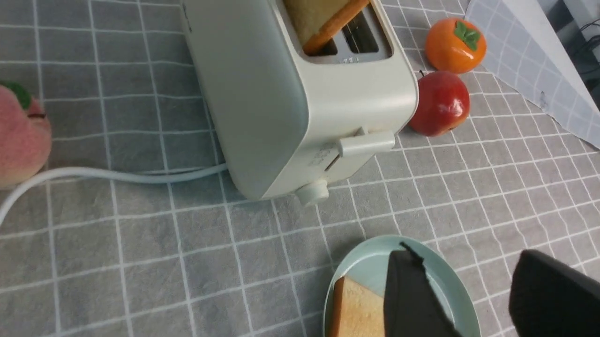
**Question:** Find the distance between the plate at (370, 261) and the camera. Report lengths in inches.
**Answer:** About 18 inches

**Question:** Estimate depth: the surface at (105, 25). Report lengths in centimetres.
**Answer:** About 41 centimetres

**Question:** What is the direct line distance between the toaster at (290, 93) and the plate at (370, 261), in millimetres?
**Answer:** About 252 millimetres

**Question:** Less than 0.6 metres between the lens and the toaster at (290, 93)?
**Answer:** Yes

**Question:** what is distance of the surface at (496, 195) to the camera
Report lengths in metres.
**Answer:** About 0.62 metres

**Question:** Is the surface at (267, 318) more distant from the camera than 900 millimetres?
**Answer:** No

